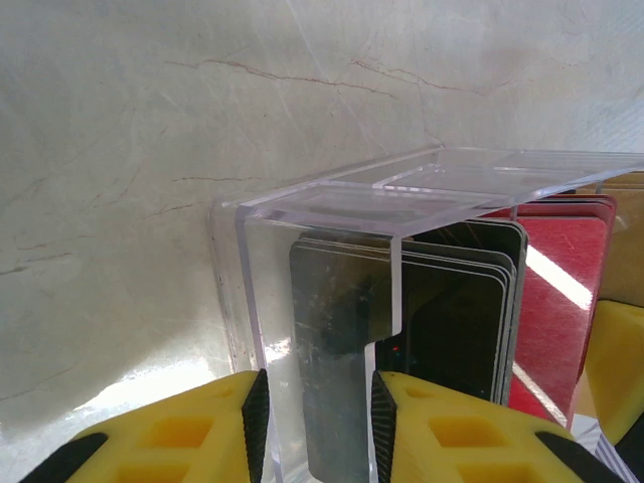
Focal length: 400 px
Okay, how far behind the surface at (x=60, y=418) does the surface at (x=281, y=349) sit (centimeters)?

3

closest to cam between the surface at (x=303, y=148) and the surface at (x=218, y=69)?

surface at (x=218, y=69)

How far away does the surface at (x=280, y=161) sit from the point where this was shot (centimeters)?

11

